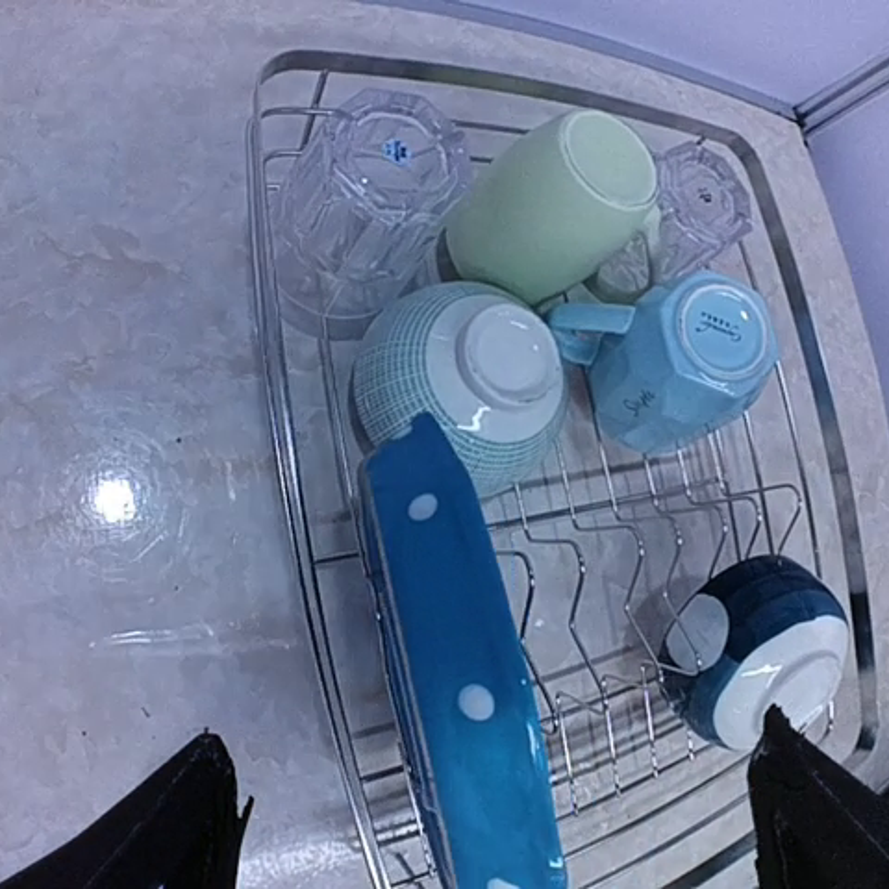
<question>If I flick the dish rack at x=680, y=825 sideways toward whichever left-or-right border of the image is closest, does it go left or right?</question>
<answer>right</answer>
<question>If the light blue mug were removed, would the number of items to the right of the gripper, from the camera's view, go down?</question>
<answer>yes</answer>
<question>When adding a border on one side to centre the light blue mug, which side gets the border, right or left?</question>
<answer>right</answer>
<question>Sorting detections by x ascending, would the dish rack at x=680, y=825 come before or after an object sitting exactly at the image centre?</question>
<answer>after</answer>
